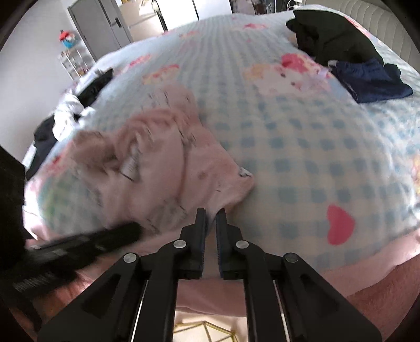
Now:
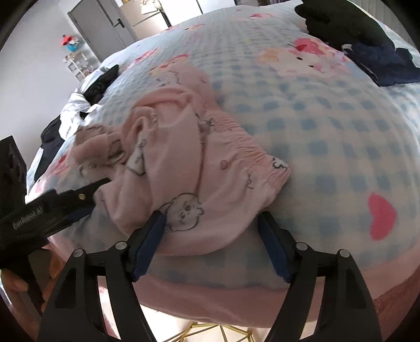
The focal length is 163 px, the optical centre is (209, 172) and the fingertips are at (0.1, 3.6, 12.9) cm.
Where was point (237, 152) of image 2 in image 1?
[212, 164]
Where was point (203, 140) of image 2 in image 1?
[186, 154]
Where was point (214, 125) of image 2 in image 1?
[195, 142]
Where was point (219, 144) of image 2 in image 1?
[198, 158]
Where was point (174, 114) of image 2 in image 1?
[163, 132]
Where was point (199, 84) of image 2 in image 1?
[185, 103]
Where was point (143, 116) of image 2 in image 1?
[136, 131]
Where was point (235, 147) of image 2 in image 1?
[211, 160]
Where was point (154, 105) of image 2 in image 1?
[146, 122]
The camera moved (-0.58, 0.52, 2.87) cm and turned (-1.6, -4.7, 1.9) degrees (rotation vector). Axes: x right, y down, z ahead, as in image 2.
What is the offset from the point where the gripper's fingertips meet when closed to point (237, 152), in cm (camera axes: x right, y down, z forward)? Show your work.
Match in image 1: (212, 164)
Lens distortion: small
Corrected for the turn = (212, 164) rotated by (1.6, 4.7, -1.9) degrees = (225, 159)
Parallax in x = 225 - 237 = -12 px
Pixels from centre = 225 - 209 = 16 px
Depth = (focal length · move right - pixels from centre · move ahead) / parallax = (163 · (-0.58) - 16 · 2.87) / (-12) = (-94.54 - 45.92) / (-12) = -140.46 / (-12) = 11.7 cm
Right of the camera = (x - centre x) · depth / focal length = (237 - 209) · 11.7 / 163 = 2.0 cm
Down from the camera = (y - centre y) · depth / focal length = (152 - 172) · 11.7 / 163 = -1.4 cm
Offset = (right, down, depth) - fingertips = (2.0, -1.4, 11.7) - (0.1, 3.6, 12.9) = (1.9, -5.0, -1.2) cm
If I closed now, would that point be between the fingertips? no
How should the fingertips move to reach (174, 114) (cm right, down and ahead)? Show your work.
Match in image 1: (163, 132)
Lens distortion: too large to triangulate
Depth ≈ 12.1 cm
Right of the camera ≈ -2.8 cm
Down from the camera ≈ -4.6 cm
Offset = (right, down, depth) - fingertips = (-2.8, -4.6, 12.1) - (0.1, 3.6, 12.9) = (-2.9, -8.2, -0.8) cm
If I closed now, would that point be between the fingertips? no
